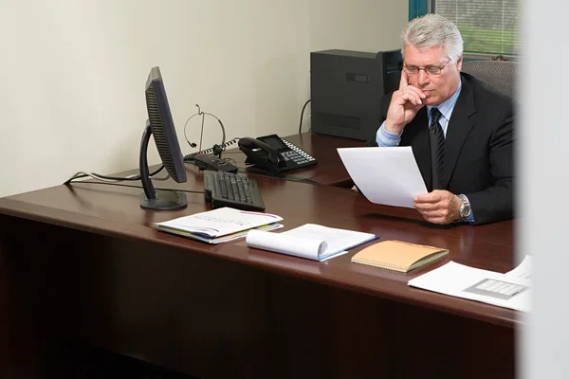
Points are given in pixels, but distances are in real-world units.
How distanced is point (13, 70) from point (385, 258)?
141 centimetres

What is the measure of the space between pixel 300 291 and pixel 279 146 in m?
0.87

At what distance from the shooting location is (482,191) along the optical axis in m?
1.95

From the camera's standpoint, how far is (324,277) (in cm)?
149

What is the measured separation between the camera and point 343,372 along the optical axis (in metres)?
1.87

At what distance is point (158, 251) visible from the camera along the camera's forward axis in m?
2.21

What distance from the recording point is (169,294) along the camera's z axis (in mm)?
2205

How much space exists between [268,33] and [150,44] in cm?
64

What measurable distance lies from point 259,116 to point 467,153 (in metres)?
1.26

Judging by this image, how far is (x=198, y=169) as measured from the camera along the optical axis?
260cm

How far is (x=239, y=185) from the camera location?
2.23 m

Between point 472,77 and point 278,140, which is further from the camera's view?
point 278,140

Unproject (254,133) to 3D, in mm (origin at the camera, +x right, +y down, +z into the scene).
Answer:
(-128, -242, 3248)

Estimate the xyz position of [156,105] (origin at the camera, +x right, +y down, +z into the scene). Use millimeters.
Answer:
(-330, -217, 1962)

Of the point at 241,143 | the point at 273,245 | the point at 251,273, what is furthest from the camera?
the point at 241,143

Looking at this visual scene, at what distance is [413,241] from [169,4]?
152 centimetres

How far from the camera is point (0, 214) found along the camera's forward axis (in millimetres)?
2189

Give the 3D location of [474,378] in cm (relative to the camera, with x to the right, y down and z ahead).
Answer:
(41, 40, 162)

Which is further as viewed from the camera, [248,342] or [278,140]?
[278,140]

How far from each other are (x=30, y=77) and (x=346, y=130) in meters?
1.31

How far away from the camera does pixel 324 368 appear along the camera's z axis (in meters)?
1.91

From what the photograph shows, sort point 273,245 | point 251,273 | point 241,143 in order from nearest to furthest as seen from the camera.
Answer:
point 273,245
point 251,273
point 241,143
